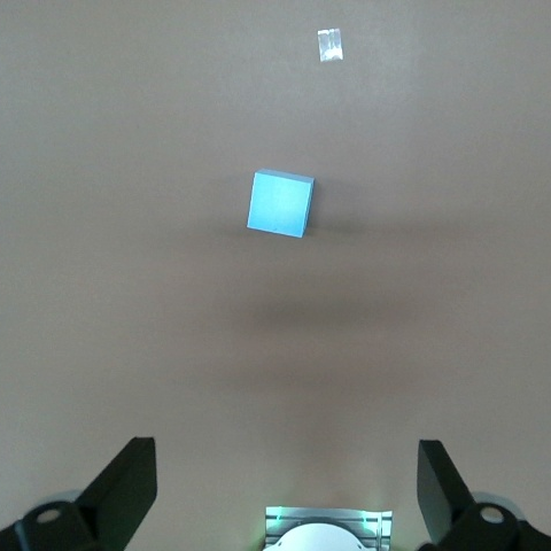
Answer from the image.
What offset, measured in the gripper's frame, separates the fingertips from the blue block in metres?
left: 0.028 m, up: 0.126 m, forward: 0.321 m

